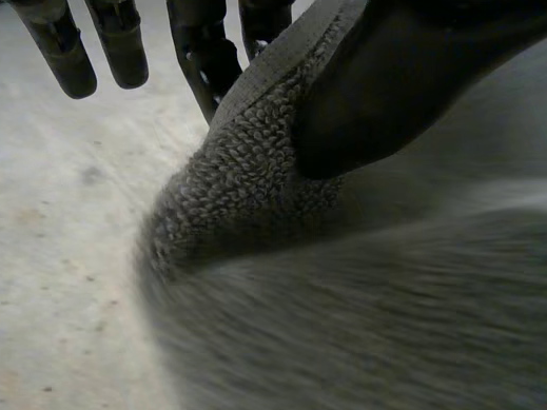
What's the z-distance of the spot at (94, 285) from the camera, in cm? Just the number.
63.1

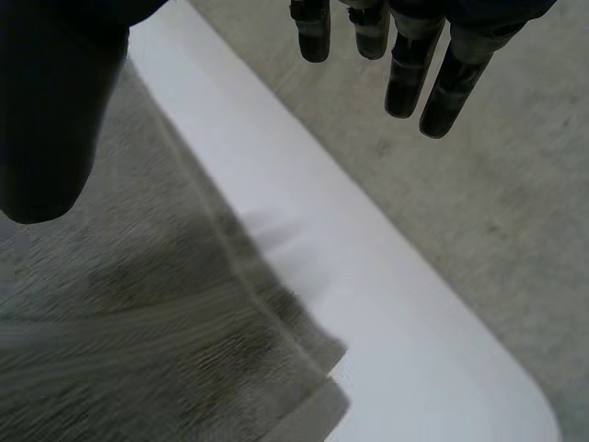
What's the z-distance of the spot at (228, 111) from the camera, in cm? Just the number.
45.5

